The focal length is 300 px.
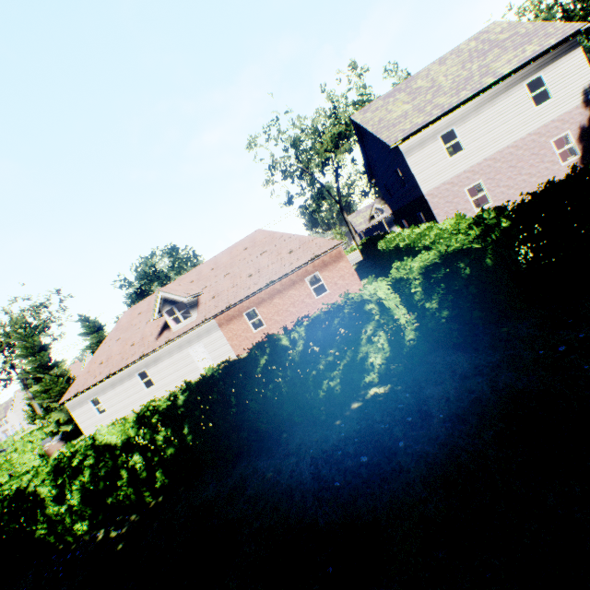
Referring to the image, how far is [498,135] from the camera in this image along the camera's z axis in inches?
667

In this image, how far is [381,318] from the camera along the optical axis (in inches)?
261

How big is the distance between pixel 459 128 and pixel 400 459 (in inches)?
756

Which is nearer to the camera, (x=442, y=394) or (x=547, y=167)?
(x=442, y=394)

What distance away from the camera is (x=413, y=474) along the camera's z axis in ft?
14.1

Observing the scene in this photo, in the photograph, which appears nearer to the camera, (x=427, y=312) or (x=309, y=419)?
(x=427, y=312)

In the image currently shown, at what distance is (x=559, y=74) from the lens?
16125mm

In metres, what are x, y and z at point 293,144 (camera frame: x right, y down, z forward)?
(-0.14, -15.00, 29.36)

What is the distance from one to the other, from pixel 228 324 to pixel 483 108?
67.3 ft

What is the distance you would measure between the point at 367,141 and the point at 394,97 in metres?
3.32

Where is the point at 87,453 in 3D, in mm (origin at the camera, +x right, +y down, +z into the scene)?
(-5269, 4007, 7477)

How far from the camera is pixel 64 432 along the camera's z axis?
2641 cm

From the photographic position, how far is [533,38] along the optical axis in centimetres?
1695

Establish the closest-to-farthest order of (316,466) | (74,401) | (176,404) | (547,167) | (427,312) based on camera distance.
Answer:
1. (316,466)
2. (427,312)
3. (176,404)
4. (547,167)
5. (74,401)

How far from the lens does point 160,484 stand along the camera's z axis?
7.33 meters

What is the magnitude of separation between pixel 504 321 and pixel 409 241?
596 centimetres

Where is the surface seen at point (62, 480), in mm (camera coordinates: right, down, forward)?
(-6078, 4851, 7703)

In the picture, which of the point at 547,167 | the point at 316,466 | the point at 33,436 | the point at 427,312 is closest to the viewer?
the point at 316,466

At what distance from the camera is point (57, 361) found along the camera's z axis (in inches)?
1035

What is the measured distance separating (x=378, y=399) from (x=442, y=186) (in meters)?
16.0

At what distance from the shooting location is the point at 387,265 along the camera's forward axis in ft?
74.6

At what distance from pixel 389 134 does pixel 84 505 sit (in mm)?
21896

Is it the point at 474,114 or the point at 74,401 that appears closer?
the point at 474,114
